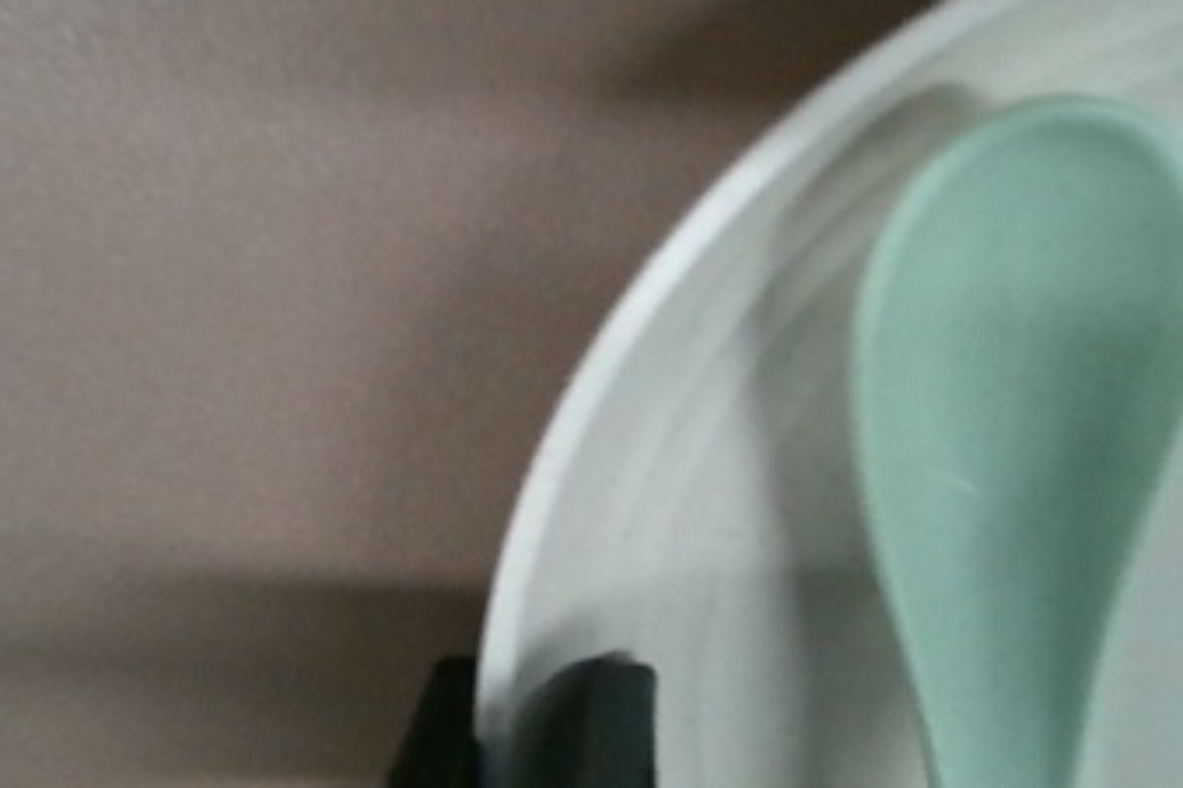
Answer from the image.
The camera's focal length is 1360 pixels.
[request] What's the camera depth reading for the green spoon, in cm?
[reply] Around 14.3 cm.
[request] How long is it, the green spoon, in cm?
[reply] Around 7.2 cm long.
